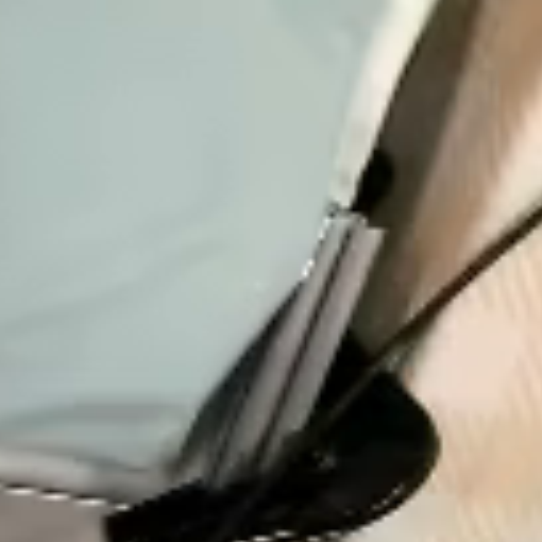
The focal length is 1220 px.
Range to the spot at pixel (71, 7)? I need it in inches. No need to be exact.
14 inches

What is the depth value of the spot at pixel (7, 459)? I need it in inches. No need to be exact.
16 inches

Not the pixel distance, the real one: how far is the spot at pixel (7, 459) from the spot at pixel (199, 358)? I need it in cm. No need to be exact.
7 centimeters

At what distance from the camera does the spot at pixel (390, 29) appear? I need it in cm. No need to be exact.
42 centimeters

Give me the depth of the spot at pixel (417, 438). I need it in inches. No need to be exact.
17 inches

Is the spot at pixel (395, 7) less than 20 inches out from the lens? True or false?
True

